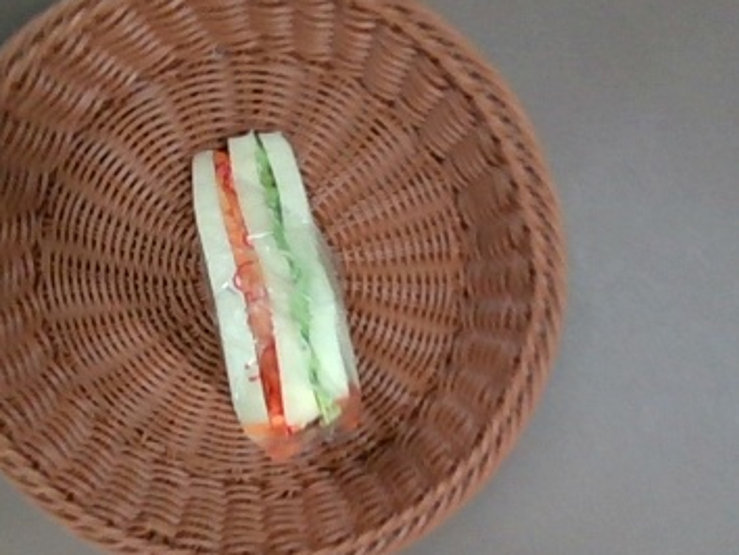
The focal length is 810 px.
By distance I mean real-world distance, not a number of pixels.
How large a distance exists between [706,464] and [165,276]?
31.4cm

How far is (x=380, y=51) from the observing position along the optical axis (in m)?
0.389

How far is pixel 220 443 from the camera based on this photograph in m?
0.421

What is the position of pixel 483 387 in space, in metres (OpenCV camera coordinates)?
(0.056, 0.055, 0.403)

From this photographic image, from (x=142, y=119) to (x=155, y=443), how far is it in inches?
6.50

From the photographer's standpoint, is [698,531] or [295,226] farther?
[698,531]

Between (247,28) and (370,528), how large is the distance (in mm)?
249

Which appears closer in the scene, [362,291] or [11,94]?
[11,94]

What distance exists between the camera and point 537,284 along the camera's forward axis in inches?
15.04

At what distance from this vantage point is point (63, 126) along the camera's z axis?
392 mm

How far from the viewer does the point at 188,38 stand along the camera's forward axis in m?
0.390

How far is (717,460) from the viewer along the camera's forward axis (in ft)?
1.485

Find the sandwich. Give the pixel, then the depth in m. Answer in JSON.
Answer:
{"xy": [274, 295], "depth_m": 0.354}

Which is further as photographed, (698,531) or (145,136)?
(698,531)

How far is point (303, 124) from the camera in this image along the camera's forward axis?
41.3 cm

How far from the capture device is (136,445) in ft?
1.347

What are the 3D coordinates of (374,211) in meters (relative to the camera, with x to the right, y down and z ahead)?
(0.002, -0.033, 0.416)

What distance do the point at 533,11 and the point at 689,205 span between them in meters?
0.130
